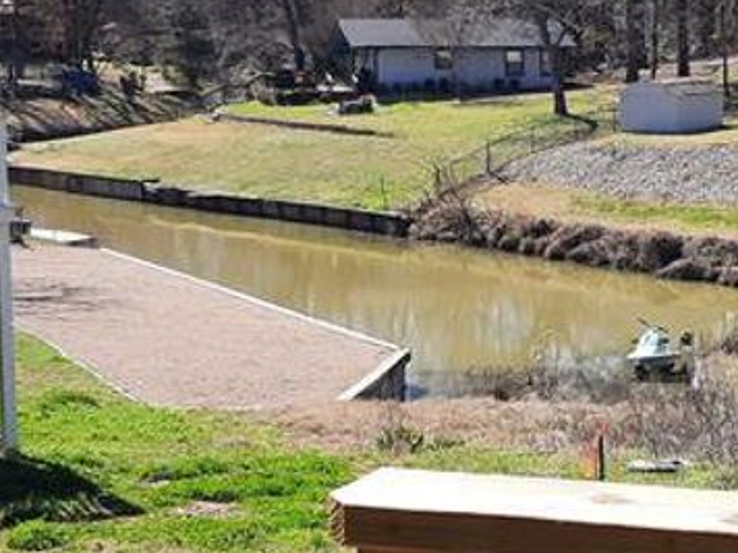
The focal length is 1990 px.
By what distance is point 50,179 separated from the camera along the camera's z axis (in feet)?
186

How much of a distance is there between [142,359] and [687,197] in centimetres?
2202

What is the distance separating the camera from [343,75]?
72.7 metres

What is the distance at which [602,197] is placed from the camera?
44774 mm

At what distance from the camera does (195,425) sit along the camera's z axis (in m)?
18.7

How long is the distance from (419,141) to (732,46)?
23.4m

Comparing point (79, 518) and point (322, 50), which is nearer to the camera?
point (79, 518)

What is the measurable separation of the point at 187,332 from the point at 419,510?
24816 mm

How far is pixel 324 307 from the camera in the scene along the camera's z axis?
34.1 metres

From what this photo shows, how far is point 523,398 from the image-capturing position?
880 inches

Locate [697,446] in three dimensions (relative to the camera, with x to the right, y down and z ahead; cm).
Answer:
(266, 139, 1612)

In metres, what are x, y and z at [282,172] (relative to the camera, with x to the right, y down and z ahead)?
(-2.17, -2.70, 53.20)

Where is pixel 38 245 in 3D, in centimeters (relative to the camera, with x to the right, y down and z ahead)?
(-598, -57, 3835)

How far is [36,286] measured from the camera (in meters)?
30.9

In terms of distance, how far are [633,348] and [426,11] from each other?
43.3m

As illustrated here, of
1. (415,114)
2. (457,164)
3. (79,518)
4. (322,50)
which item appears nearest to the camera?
(79,518)

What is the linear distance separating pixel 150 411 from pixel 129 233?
25906 millimetres

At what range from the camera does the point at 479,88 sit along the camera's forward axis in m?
69.8

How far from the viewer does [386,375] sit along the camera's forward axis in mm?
23591

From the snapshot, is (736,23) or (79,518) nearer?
(79,518)

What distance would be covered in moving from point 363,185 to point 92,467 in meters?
34.6

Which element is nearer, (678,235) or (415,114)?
(678,235)

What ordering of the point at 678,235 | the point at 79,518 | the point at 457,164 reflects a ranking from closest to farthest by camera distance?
the point at 79,518 → the point at 678,235 → the point at 457,164
